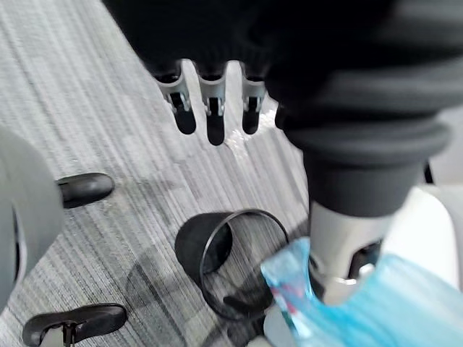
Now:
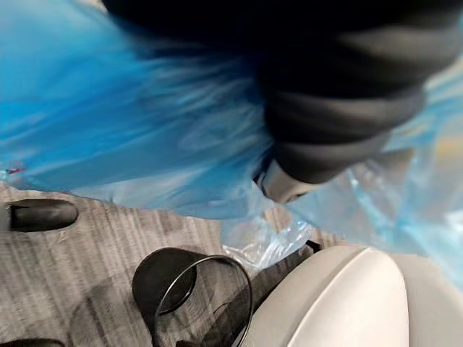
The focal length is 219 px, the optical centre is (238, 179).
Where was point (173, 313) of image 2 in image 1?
[216, 272]
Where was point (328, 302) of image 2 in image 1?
hidden
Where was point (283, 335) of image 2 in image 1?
hidden
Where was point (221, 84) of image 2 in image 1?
moved
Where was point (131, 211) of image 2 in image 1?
[161, 182]
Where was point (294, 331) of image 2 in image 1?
hidden
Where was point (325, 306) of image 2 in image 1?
hidden
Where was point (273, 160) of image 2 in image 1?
on the gripper
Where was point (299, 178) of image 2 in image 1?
on the gripper
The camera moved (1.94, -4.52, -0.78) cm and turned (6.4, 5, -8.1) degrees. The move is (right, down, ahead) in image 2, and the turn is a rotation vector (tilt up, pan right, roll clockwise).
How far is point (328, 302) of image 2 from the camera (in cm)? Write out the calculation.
Same point in image 1: hidden, so can't triangulate
Depth ≈ 53.7 cm
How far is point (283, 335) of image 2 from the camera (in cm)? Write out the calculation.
Same point in image 1: hidden, so can't triangulate
Depth ≈ 49.8 cm
